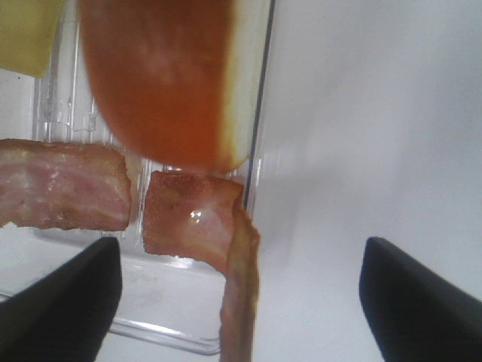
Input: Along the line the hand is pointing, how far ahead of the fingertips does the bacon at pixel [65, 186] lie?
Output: approximately 76mm
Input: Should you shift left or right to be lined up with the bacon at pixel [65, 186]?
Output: left
